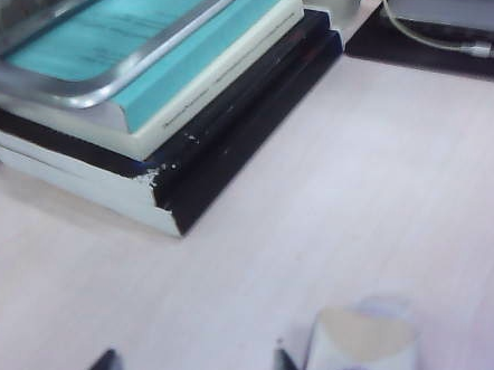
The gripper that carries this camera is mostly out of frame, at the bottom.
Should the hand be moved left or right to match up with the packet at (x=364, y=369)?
Right.
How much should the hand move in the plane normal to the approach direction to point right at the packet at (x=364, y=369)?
Right: 67 millimetres / down: 129 millimetres.
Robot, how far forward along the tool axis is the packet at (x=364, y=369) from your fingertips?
105 millimetres.
